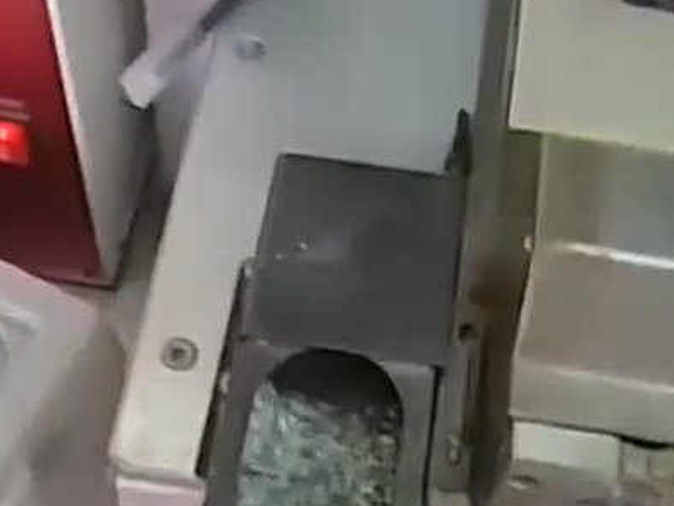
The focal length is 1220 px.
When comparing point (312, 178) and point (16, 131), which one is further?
point (16, 131)

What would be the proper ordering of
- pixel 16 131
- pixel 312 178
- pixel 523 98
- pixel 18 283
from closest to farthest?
pixel 312 178 < pixel 523 98 < pixel 18 283 < pixel 16 131

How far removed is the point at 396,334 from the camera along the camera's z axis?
1.033 ft

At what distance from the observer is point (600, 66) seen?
0.368m

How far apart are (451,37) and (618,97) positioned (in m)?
0.109

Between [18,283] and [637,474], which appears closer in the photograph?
[637,474]

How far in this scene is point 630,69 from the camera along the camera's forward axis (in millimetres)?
364

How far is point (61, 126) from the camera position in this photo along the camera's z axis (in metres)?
0.460

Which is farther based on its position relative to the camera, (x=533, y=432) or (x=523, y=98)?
(x=523, y=98)

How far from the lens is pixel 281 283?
1.044 ft

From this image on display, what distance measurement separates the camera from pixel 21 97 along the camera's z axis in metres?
0.450

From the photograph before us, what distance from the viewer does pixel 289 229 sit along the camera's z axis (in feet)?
1.085

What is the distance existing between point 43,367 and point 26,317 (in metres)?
0.020

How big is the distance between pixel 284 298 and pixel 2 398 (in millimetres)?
137

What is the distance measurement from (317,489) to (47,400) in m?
0.107

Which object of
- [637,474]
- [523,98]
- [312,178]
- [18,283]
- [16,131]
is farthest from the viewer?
[16,131]

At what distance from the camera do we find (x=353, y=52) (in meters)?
0.456

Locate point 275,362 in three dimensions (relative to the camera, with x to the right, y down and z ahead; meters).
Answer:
(-0.016, 0.028, 0.319)

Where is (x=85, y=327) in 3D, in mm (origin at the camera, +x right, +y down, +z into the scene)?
(-85, 25, 413)

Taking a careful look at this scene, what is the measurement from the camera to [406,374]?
1.009ft

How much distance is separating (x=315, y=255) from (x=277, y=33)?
0.154 metres

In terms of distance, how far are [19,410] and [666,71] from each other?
23.1 centimetres

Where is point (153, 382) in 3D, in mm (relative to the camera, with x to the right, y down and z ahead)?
(-56, 40, 374)
